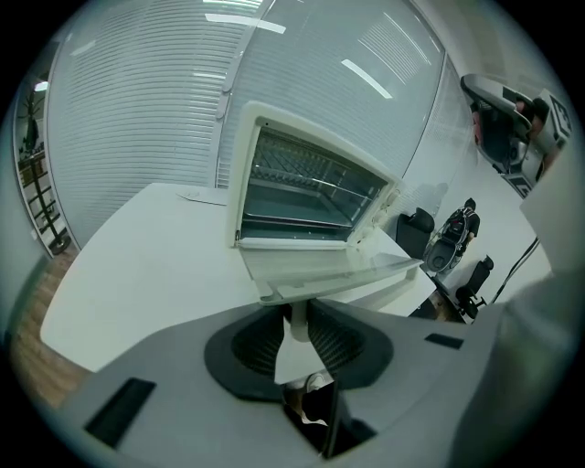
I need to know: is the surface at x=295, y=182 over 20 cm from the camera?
Yes.

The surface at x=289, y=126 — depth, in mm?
154 mm.

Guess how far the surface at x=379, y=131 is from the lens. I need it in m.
0.529 m.

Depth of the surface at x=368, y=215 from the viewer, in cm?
35.1 cm.

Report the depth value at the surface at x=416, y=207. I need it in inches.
39.8 in.

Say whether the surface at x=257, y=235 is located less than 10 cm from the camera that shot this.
No.

